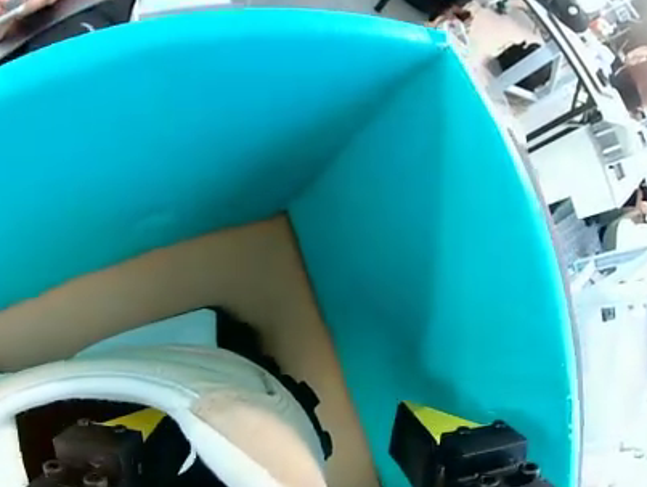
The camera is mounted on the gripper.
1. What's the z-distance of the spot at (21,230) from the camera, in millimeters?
69
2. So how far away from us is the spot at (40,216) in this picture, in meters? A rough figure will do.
0.07
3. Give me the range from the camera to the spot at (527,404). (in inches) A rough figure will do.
3
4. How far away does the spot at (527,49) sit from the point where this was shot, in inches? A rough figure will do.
69
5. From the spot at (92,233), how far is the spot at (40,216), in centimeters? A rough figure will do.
3
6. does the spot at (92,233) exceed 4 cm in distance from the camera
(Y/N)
Y
